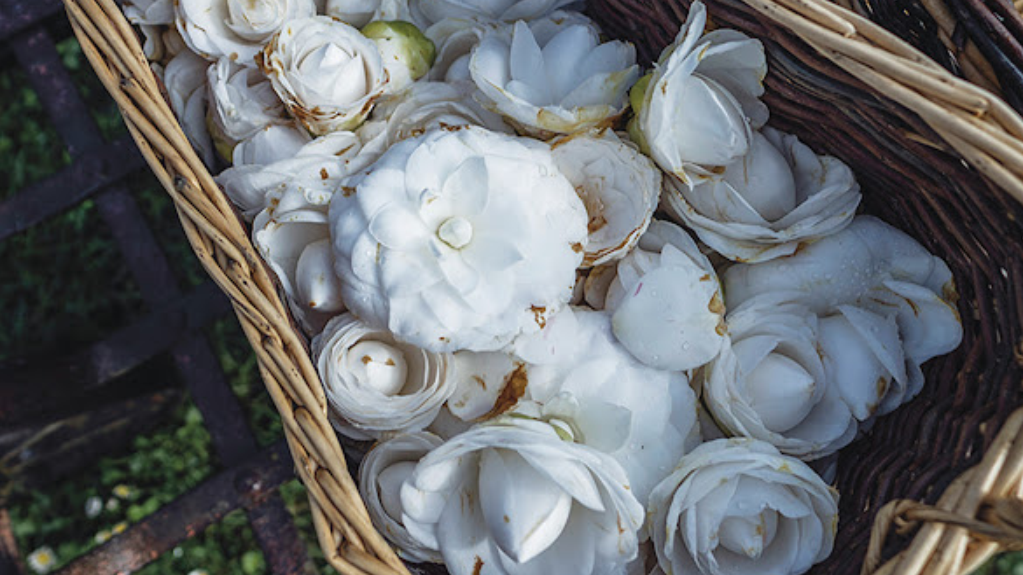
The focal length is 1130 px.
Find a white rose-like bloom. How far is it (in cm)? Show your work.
Pixel: (459, 238)
Endpoints: (336, 256), (584, 222)
Span in pixels = √((584 - 336)² + (256 - 222)²) = 250 px
True span ≈ 9.5 cm
Distance from the camera = focal length · true span / span in pixels = 1130 · 9.5 / 250 = 42.9 cm
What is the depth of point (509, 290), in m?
0.428
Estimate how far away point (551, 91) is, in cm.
48.0
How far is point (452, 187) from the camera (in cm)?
42.6
